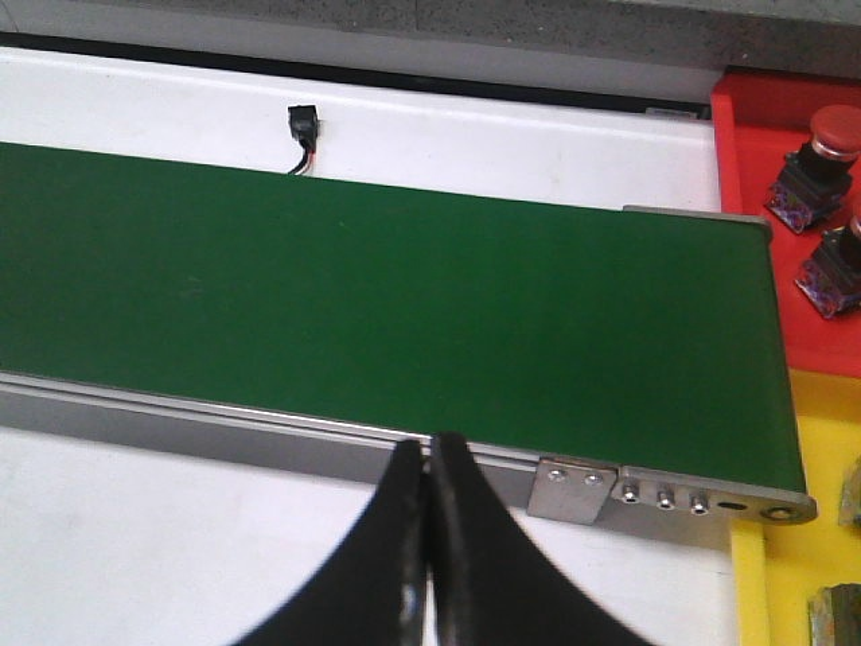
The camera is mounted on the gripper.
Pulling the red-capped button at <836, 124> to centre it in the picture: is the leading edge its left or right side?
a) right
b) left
b
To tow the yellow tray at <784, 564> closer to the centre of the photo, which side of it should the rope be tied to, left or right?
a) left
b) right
a
